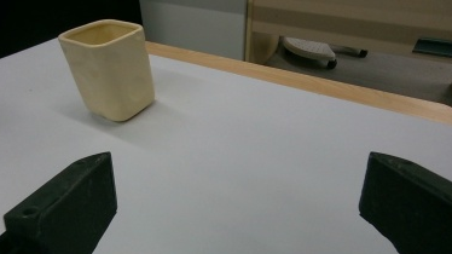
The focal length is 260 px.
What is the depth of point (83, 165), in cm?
7.5
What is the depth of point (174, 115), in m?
0.369
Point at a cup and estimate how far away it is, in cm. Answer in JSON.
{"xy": [111, 67], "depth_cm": 30.3}
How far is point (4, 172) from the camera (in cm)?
29.3
